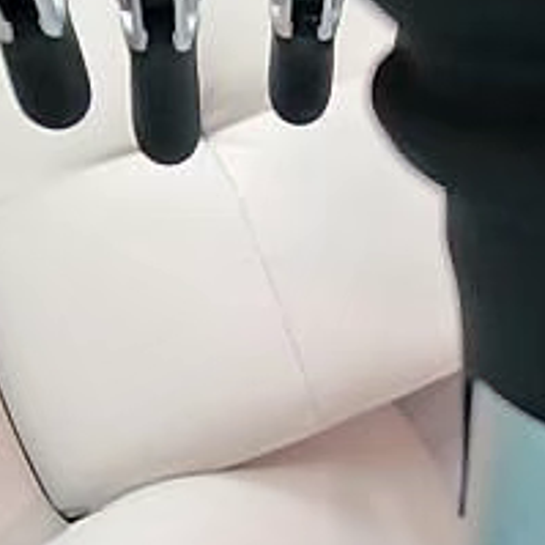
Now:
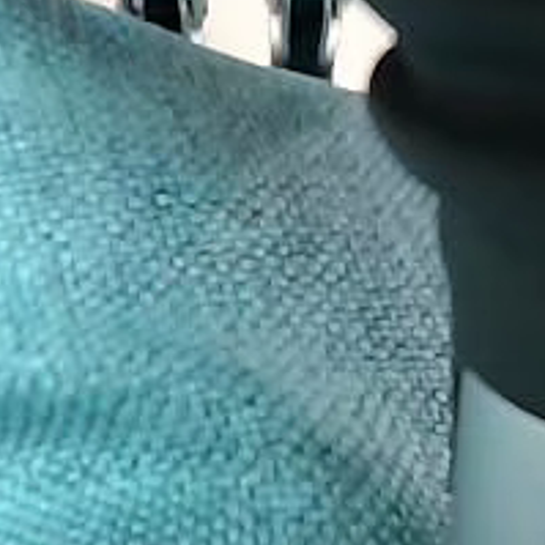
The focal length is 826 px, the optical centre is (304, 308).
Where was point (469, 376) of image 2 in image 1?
on the gripper
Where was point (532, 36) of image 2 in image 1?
on the gripper
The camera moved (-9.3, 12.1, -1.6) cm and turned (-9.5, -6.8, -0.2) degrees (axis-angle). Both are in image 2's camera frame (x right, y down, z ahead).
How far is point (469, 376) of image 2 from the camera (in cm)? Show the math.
Same point in image 1: it moves with the camera, so can't triangulate
Depth: about 7.3 cm
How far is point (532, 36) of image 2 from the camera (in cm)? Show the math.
Same point in image 1: it moves with the camera, so can't triangulate
Depth: about 5.4 cm
